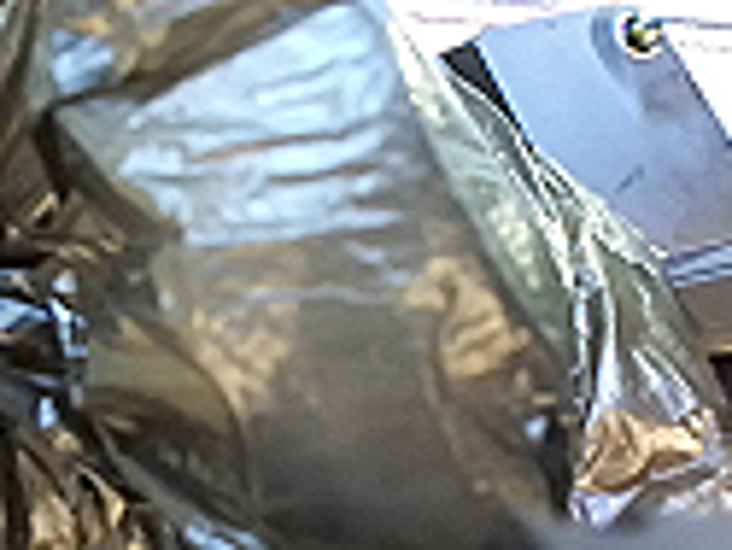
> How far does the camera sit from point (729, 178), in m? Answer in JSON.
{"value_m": 0.555}
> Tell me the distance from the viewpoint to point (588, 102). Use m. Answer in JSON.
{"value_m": 0.540}
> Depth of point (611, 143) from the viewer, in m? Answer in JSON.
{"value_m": 0.534}
